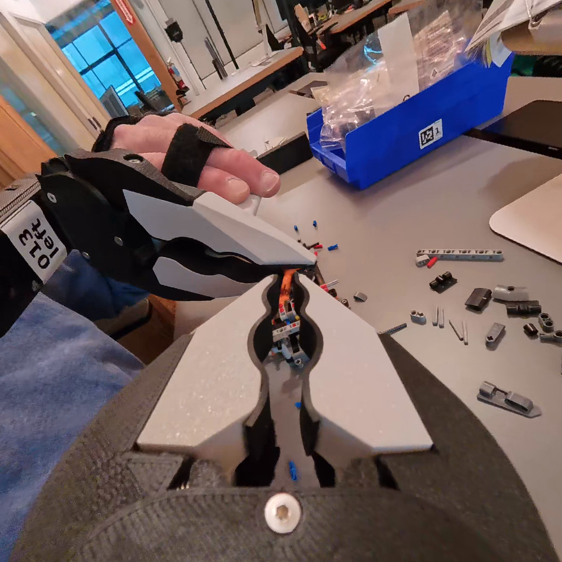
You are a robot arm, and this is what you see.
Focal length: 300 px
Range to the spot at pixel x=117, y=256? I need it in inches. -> Along the camera's viewing axis, the spot at pixel x=117, y=256 is 7.4 inches out.
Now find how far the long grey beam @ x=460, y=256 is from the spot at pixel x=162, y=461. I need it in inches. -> A string stretched from the spot at pixel x=162, y=461 to the long grey beam @ x=460, y=256 would measure 14.3 inches.
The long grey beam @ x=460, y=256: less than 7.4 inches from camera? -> No.
